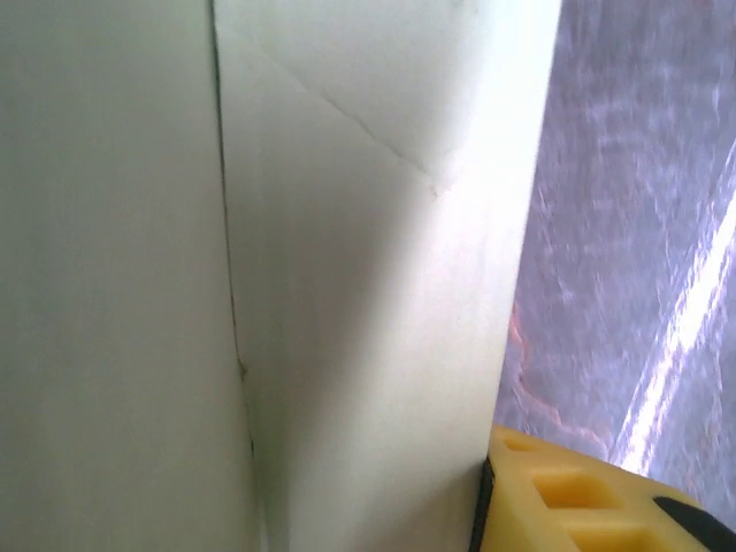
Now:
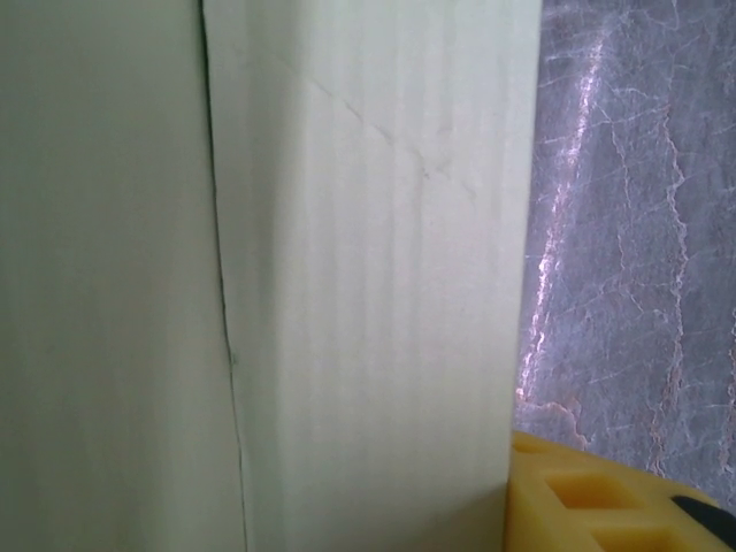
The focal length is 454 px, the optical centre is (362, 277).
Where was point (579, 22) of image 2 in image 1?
[628, 116]
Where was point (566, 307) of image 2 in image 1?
[604, 344]
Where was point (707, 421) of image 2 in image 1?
out of view
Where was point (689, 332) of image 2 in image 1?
[729, 389]
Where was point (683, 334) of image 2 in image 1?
[722, 389]
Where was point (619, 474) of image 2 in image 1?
on the gripper
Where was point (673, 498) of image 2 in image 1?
on the gripper
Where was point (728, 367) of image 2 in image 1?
out of view
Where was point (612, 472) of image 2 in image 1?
on the gripper
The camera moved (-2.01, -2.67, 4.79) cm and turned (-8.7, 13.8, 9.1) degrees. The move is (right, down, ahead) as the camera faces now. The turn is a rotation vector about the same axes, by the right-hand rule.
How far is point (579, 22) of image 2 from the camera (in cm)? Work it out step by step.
In image 1: (628, 116)
Lens distortion: small
With the camera's turn undone = (628, 116) rotated by (8.7, -13.8, -9.1) degrees = (478, 23)
Disparity in x = 478 - 579 = -101 px
Pixels from centre = 478 - 362 = 116 px
Depth = (focal length * move right - pixels from centre * move ahead) / disparity = (454 * (-2.01) - 116 * 4.79) / (-101) = (-912.54 - 555.64) / (-101) = -1468.18 / (-101) = 14.5 cm
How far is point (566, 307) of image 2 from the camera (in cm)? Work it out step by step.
In image 1: (604, 344)
Lens distortion: small
With the camera's turn undone = (604, 344) rotated by (8.7, -13.8, -9.1) degrees = (478, 245)
Disparity in x = 478 - 566 = -88 px
Pixels from centre = 478 - 362 = 116 px
Depth = (focal length * move right - pixels from centre * move ahead) / disparity = (454 * (-2.01) - 116 * 4.79) / (-88) = (-912.54 - 555.64) / (-88) = -1468.18 / (-88) = 16.7 cm
